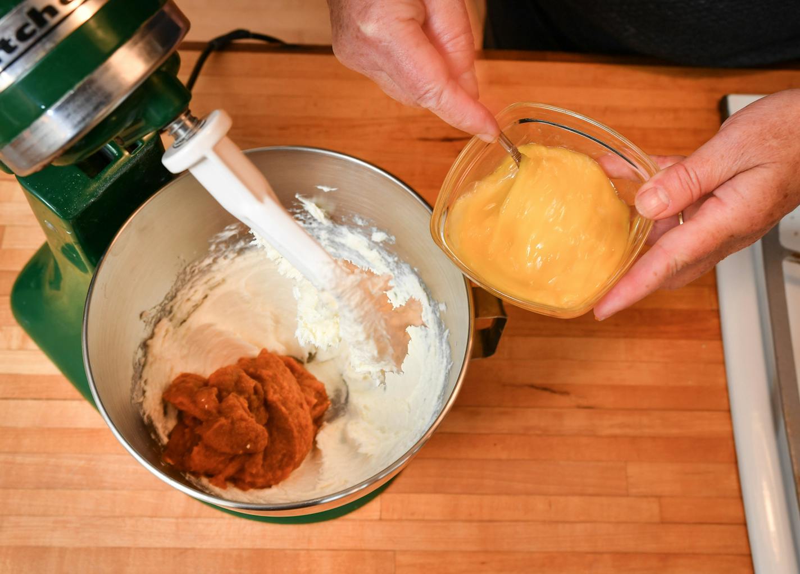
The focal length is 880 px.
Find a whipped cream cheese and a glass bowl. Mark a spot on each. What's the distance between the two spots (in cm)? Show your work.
Whipped cream cheese: pixel (309, 334), depth ~ 55.8 cm
Glass bowl: pixel (554, 136), depth ~ 50.6 cm
Gap across the image ~ 18.7 cm
Depth gap = 55.8 - 50.6 = 5.2 cm
Total distance = sqrt(gap across the image**2 + depth gap**2) = sqrt(18.7**2 + 5.2**2) = 19.4 cm
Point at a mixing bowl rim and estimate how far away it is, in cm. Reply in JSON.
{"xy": [301, 504], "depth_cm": 42.4}
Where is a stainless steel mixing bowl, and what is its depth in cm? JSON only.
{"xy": [189, 240], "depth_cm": 54.0}
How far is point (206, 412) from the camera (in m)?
0.507
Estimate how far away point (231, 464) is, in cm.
49.2
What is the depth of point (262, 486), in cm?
49.6
